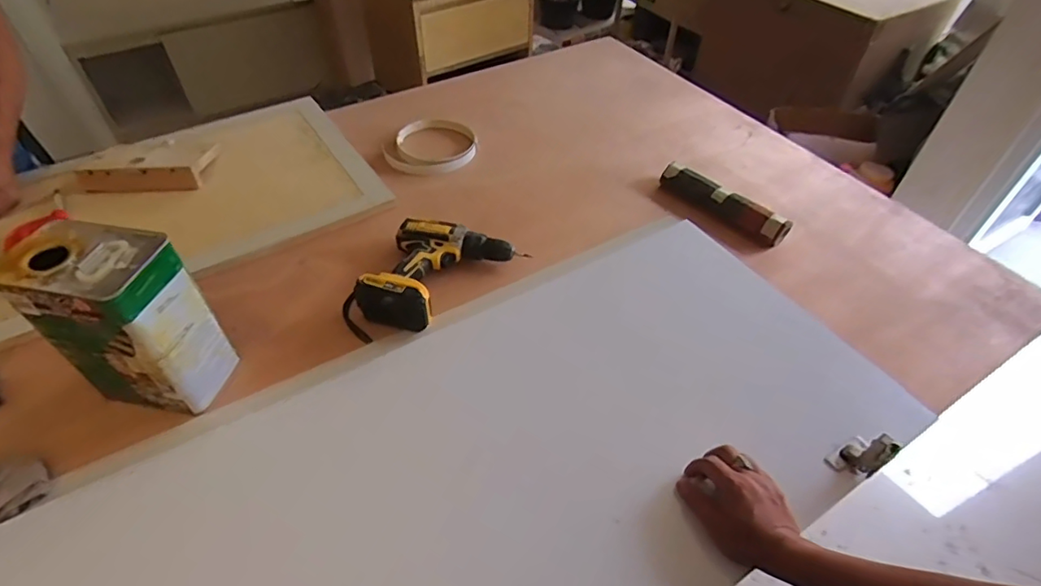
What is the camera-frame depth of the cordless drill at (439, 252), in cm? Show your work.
Opposite edges: (356, 337), (502, 239)
Actual size parallel to the image plane ≈ 27.4 cm
Size in pixels = √((502 - 356)² + (337 - 239)²) = 176 px
Focal length ≈ 540 px
Distance = focal length × actual size / size in pixels = 540 × 27.4 / 176 = 84.1 cm
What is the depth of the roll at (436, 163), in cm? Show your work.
Opposite edges: (382, 147), (477, 147)
Actual size parallel to the image plane ≈ 19.9 cm
Size in pixels = 477 - 382 = 95 px
Distance = focal length × actual size / size in pixels = 540 × 19.9 / 95 = 113.1 cm
